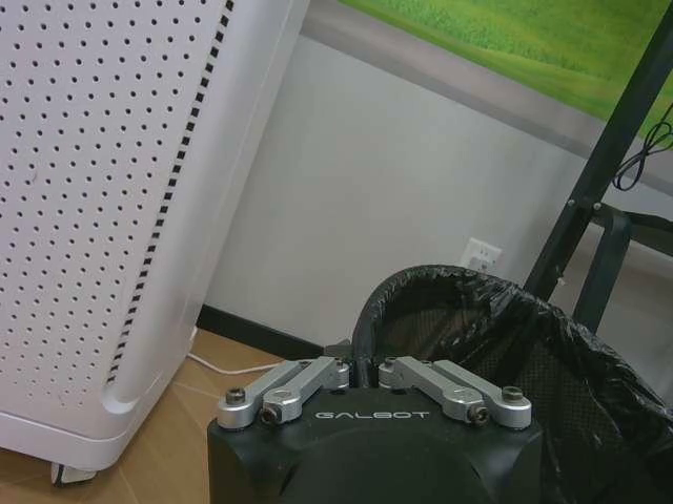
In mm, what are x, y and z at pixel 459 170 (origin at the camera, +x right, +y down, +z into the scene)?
(263, -194, 901)

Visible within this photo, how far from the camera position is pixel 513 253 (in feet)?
3.112

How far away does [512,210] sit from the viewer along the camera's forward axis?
92.5 centimetres

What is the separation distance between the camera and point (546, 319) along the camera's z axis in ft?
0.940

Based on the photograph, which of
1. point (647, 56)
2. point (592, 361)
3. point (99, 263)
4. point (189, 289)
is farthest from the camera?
point (647, 56)

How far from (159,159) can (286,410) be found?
0.309m

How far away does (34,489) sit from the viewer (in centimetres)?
46.7

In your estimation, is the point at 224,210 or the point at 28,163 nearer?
the point at 28,163

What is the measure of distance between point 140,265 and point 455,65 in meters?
0.747

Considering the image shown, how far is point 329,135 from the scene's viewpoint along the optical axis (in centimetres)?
87.8

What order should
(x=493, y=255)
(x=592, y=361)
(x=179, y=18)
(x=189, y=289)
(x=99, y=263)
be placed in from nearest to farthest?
(x=592, y=361)
(x=179, y=18)
(x=99, y=263)
(x=189, y=289)
(x=493, y=255)

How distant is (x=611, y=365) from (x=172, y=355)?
1.766ft

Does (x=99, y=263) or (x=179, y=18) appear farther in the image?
(x=99, y=263)

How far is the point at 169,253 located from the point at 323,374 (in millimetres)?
290

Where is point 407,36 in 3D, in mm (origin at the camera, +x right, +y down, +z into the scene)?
(140, -455, 835)

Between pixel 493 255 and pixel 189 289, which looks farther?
pixel 493 255

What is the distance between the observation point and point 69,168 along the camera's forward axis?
376mm

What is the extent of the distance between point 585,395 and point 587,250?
806mm

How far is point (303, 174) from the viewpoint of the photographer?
896mm

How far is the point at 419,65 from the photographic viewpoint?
2.785 ft

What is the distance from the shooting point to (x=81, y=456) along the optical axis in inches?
17.62

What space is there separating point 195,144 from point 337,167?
533 mm

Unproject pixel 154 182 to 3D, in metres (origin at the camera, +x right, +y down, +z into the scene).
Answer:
(-0.171, -0.072, 0.382)
